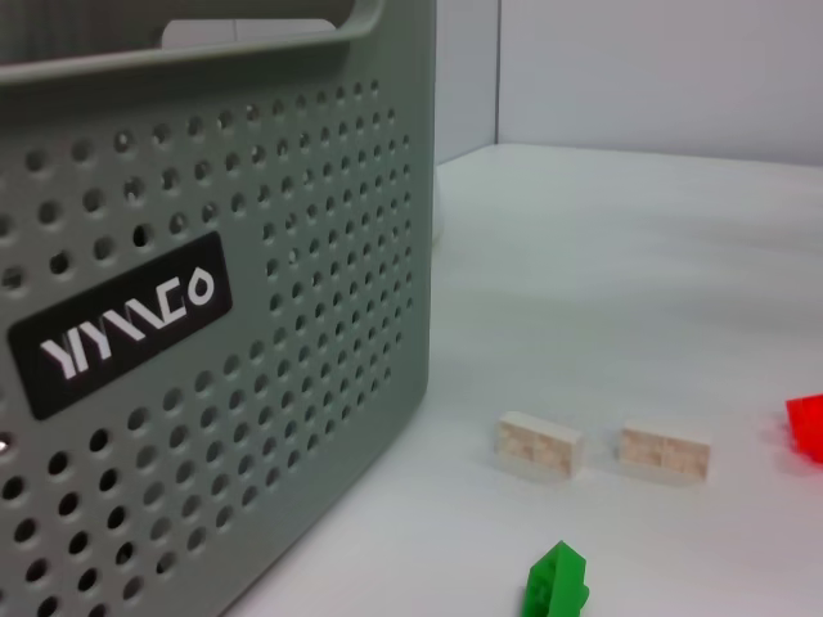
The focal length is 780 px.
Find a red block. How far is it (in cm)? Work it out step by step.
Position in the image: (804, 410)
Endpoints: (804, 397), (804, 453)
Apparent span = 453 - 397 = 56 px
Physical span: about 2.2 cm
Distance = focal length * physical span / apparent span = 780 * 2.2 / 56 = 30.6 cm
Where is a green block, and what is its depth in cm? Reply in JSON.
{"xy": [556, 590], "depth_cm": 21.5}
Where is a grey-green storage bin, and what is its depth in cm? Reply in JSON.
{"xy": [215, 208], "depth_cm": 19.0}
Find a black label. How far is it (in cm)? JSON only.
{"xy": [72, 347], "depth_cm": 16.0}
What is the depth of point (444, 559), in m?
0.253
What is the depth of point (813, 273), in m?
0.479
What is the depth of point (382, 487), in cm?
28.9
